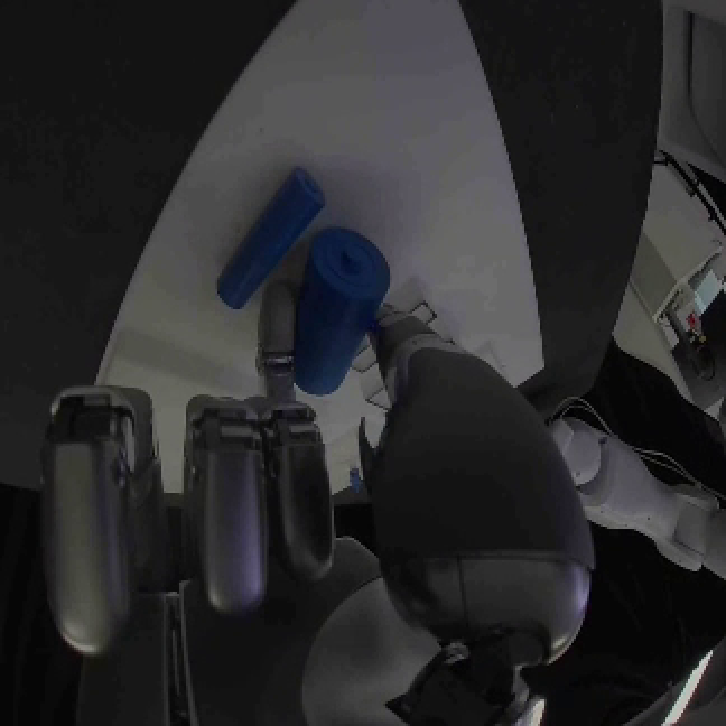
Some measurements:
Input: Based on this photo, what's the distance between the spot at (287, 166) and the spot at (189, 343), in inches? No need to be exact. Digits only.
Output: 4
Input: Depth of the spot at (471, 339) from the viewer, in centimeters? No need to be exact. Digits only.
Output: 23
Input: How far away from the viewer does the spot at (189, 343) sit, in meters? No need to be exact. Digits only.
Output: 0.14
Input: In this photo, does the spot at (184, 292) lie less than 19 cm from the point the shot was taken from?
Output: yep
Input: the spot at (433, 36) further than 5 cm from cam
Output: yep
